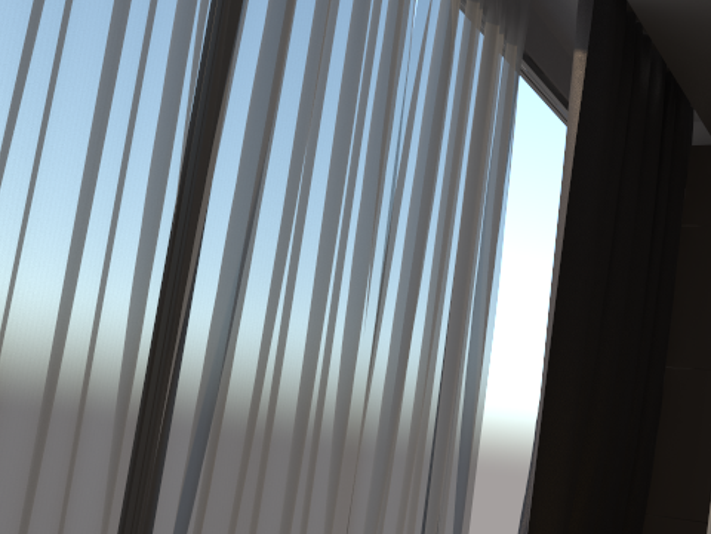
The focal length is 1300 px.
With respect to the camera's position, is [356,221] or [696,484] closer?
[356,221]

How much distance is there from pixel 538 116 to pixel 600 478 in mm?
1566

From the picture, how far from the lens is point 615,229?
205 inches

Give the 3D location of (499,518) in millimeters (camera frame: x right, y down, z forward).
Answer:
(602, 1040, 5459)

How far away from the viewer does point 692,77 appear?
532cm

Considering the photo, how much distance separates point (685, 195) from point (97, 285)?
4.22 m

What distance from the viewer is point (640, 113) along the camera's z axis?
5.29 metres

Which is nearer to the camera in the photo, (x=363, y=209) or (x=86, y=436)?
(x=86, y=436)

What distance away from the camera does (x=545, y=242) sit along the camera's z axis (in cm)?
582

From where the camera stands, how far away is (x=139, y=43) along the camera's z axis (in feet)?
9.10

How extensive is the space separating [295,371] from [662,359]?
112 inches

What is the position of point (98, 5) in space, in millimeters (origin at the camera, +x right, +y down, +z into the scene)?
(-514, -527, 2641)

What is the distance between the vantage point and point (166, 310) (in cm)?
296

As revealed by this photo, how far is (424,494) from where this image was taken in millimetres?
4475

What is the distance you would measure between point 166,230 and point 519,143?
8.99ft

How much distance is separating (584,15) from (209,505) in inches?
90.4

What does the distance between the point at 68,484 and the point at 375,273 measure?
1.51m

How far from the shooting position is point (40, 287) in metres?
2.56

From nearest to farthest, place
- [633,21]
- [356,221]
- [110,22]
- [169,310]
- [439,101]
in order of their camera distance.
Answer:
[110,22] → [169,310] → [356,221] → [439,101] → [633,21]

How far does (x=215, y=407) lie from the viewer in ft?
10.4

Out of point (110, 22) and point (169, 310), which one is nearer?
point (110, 22)

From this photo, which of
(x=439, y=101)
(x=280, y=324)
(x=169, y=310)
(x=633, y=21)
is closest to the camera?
(x=169, y=310)

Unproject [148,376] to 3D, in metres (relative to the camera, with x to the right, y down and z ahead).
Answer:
(-0.45, 0.23, 2.91)
